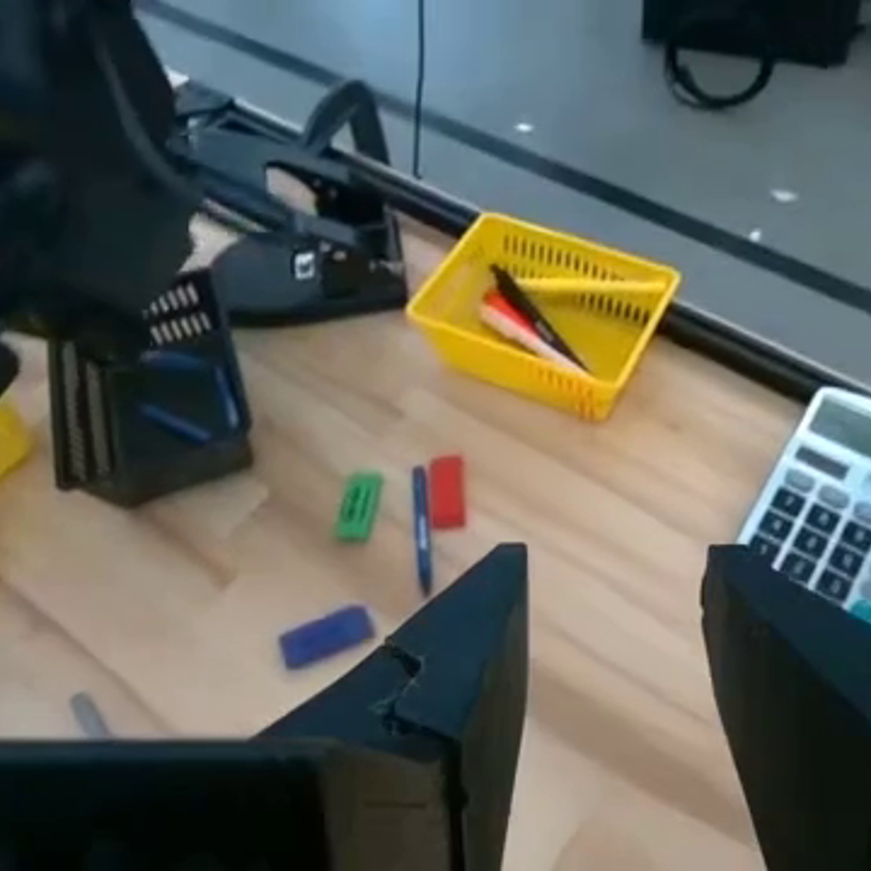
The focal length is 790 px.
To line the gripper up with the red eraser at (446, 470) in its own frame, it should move 0.077 m left and 0.139 m down.
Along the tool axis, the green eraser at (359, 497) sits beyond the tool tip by 0.355 m.
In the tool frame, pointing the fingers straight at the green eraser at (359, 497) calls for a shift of 0.131 m left and 0.151 m down.
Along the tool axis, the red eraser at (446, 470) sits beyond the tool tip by 0.369 m.
